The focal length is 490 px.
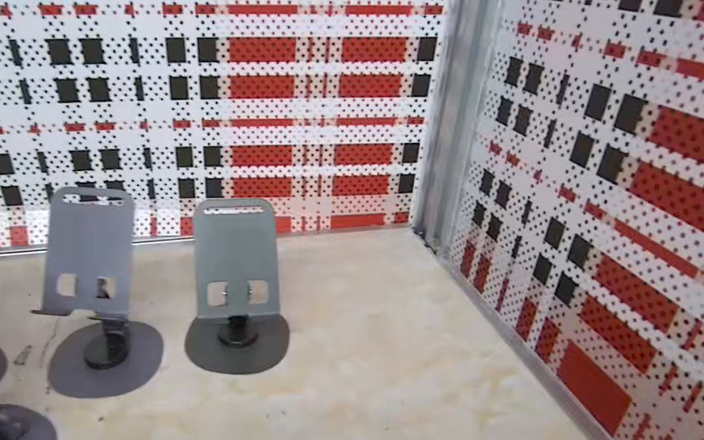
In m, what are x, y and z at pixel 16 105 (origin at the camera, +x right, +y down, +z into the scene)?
(-0.334, -0.107, 0.458)

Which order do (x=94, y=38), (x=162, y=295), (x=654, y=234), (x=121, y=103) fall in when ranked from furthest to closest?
1. (x=121, y=103)
2. (x=94, y=38)
3. (x=162, y=295)
4. (x=654, y=234)

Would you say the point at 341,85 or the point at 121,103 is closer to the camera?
the point at 121,103

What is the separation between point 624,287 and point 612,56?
0.155 meters

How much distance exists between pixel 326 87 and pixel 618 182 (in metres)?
0.283

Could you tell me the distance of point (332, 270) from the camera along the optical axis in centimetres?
48.1

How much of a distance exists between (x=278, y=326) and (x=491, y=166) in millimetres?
279

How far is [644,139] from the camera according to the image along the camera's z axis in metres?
0.379

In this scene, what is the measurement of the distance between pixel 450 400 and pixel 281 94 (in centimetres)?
33.7

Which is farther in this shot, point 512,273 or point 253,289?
point 512,273

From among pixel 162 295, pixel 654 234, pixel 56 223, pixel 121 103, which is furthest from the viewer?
pixel 121 103

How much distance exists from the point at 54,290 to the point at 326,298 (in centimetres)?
22.3

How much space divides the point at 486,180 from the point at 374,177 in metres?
0.120

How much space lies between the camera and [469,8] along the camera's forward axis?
0.523 m

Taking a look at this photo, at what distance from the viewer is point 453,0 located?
537 millimetres

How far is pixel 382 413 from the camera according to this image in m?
0.327

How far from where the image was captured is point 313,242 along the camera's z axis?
0.524m

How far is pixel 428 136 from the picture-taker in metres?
0.591

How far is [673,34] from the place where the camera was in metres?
0.361

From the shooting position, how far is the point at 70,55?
45.8cm

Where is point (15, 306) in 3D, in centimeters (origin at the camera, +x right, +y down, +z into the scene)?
(-29.0, 6.8, 37.8)

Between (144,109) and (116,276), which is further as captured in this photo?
(144,109)

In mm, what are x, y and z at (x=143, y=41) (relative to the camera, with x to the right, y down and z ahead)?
(-205, -160, 474)
